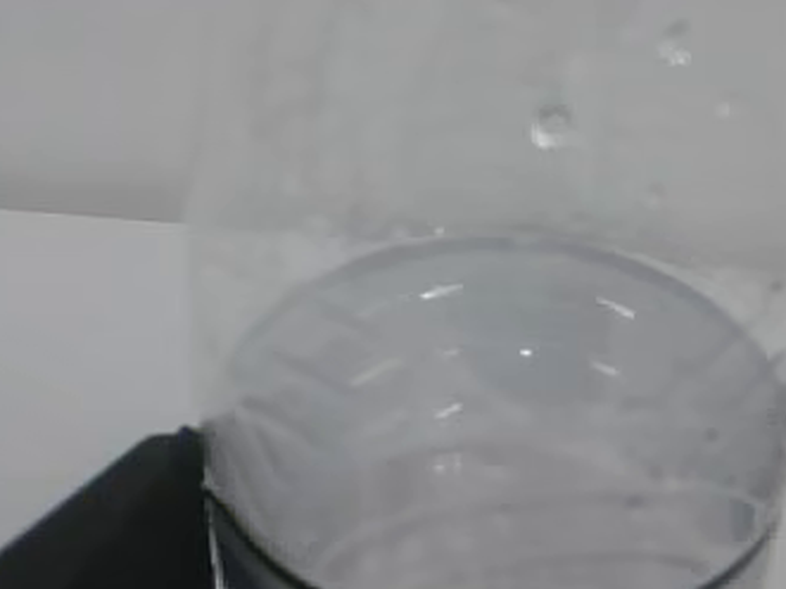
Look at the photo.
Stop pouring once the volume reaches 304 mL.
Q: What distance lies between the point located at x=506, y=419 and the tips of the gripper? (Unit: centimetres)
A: about 19.0 cm
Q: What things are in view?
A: A clear container of clear liquid and a dark object at the edge
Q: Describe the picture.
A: A close-up shows a transparent round container partly filled with clear liquid, with droplets on its inner wall and a dark object at the lower left.
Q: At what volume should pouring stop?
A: Pouring should stop at 304 mL.
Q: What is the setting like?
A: It is a plain setting with a white surface and a grey background.
